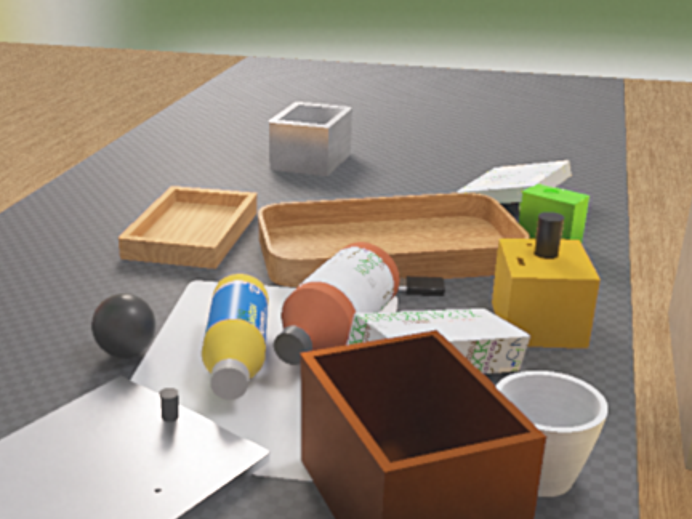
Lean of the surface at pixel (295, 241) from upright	90°
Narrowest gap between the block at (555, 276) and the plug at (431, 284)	0.046 m
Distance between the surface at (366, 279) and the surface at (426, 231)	0.262 m
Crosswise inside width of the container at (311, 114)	0.070 m
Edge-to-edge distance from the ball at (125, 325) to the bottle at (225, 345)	0.044 m
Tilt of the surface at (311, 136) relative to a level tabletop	90°
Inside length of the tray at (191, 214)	0.150 m
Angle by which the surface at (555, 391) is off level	81°
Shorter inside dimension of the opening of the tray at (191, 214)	0.094 m
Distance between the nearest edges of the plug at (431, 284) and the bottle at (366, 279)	0.041 m
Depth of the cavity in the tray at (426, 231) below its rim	0.028 m
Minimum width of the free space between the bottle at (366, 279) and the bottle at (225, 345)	0.007 m
